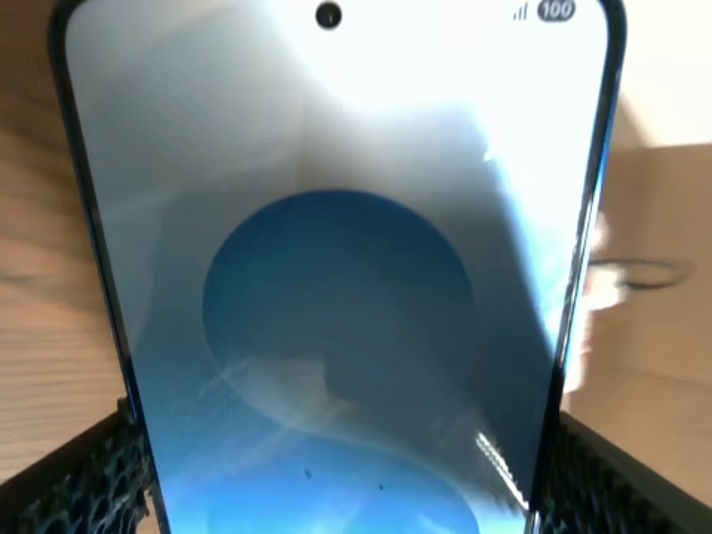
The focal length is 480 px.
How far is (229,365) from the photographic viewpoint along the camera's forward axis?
0.274ft

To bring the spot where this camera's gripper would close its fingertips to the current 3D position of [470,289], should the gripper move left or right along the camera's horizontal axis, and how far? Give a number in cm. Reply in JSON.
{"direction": "right", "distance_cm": 2.1}

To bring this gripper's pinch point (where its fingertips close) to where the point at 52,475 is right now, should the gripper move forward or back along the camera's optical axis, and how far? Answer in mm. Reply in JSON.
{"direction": "back", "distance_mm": 29}

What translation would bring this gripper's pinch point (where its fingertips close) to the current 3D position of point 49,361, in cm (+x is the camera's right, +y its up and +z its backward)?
(-10.6, 0.0, -7.2)

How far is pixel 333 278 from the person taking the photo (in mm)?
78

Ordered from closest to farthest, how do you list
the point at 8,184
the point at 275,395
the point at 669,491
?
the point at 669,491 → the point at 275,395 → the point at 8,184

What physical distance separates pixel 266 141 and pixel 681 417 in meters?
0.956

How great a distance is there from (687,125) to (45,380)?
95.8cm

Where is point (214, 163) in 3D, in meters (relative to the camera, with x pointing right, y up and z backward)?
(-0.021, 0.016, -0.073)

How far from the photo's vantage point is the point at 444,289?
79 mm

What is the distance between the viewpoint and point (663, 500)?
63 millimetres

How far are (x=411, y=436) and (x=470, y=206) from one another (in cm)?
4.3

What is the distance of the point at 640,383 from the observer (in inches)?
33.33

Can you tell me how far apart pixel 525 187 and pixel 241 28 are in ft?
0.153

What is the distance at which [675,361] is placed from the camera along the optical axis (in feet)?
2.688

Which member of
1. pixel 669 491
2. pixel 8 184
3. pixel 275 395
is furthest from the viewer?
pixel 8 184

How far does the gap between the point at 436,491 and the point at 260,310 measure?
0.048 m

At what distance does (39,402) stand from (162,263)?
129 millimetres

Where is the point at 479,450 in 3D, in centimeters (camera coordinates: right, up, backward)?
(2.3, -3.4, -8.8)

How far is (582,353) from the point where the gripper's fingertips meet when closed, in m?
0.908

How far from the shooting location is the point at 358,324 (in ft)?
0.266

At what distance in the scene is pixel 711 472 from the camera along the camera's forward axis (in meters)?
0.767

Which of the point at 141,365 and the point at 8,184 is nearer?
the point at 141,365

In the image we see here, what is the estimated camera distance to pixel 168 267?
0.256 feet

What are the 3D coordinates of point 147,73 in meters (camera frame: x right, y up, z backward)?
(-0.030, 0.028, -0.068)

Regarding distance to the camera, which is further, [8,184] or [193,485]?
[8,184]

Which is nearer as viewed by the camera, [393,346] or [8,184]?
[393,346]
